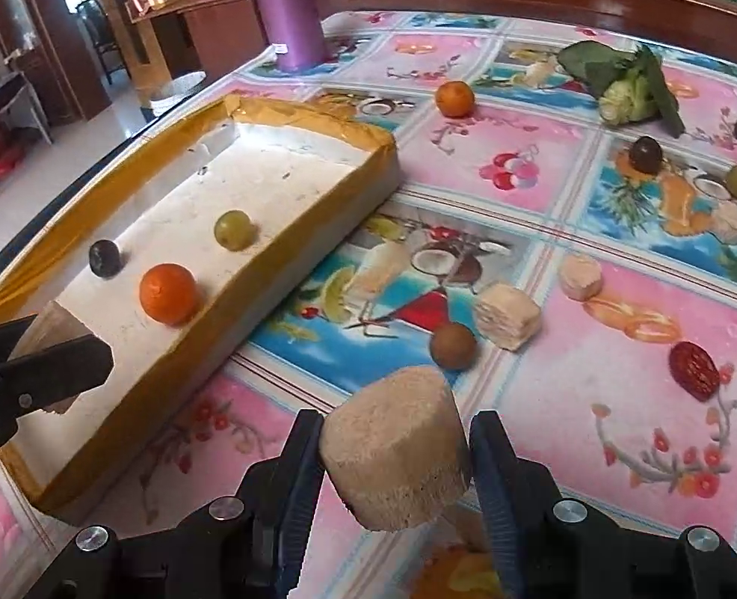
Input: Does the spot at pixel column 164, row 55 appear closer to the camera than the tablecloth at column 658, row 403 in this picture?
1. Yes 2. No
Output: 2
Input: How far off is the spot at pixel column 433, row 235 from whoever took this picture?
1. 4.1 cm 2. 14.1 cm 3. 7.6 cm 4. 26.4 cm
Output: 4
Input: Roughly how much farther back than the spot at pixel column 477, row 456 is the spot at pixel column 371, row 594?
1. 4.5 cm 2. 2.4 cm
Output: 1
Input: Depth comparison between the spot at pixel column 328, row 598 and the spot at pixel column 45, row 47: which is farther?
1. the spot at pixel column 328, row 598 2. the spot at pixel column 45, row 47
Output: 2
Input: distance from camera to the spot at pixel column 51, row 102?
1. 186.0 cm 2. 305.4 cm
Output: 2
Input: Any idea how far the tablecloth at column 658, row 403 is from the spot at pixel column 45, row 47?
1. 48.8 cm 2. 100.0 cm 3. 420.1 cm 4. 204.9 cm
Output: 3
